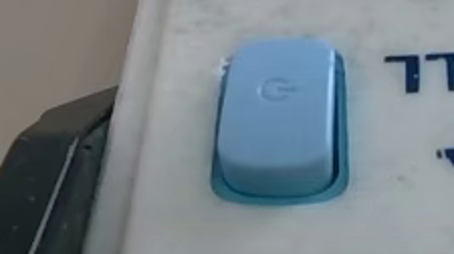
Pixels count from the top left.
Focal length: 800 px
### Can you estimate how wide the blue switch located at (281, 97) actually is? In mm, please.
about 11 millimeters

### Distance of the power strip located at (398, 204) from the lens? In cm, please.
about 7.1 centimeters

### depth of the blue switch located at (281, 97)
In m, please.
about 0.076 meters

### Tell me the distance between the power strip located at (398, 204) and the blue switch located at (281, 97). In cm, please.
about 1.5 centimeters

